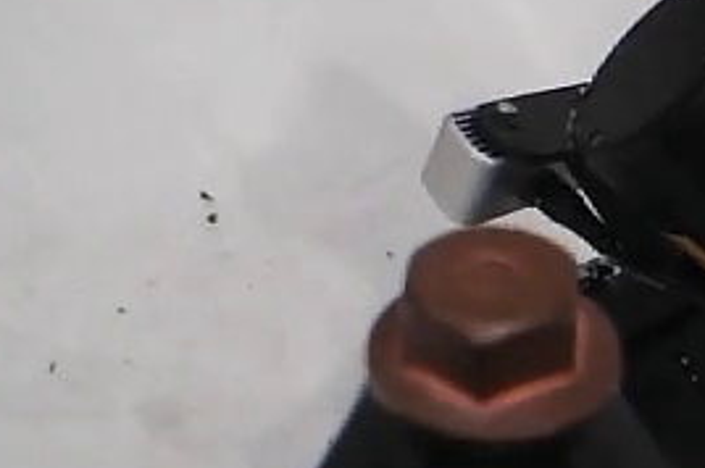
I'm about to grab the bolt at (x=490, y=353). How wide is it? Answer: 2.0 centimeters
